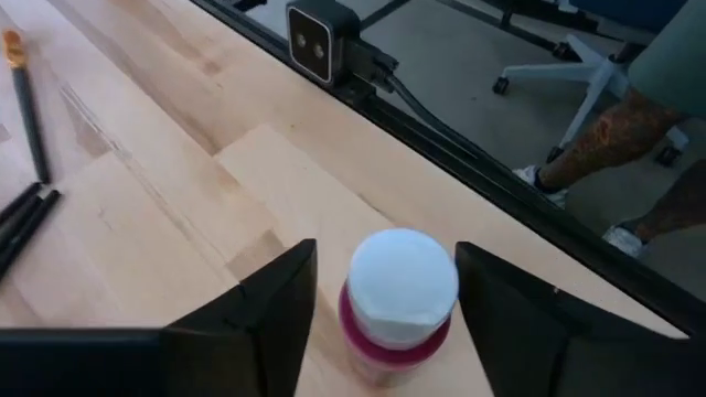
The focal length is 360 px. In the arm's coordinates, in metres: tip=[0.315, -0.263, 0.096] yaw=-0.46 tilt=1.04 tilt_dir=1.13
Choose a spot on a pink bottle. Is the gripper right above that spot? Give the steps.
Pink bottle: at (399, 303)
Going straight down, the gripper lands at: (388, 263)
Error right in the image ≈ 0.001 m
Error up in the image ≈ -0.018 m
Image right, in the arm's axes = (cos(yaw), sin(yaw)) = (cos(-0.46), sin(-0.46)) = (0.896, -0.444)
Image up, in the arm's axes = (-sin(yaw), cos(yaw)) = (0.444, 0.896)
Move = error right × image right + error up × image up = 0.001 × (0.896, -0.444) + (-0.018) × (0.444, 0.896) = (-0.007, -0.017) m
Goal = tip + move = (0.315, -0.263) + (-0.007, -0.017) = (0.308, -0.280) m
Distance to move = √((-0.007)² + (-0.017)²) = 0.018 m
Lined up (within 0.02 m)? 0.018 < 0.02, so yes
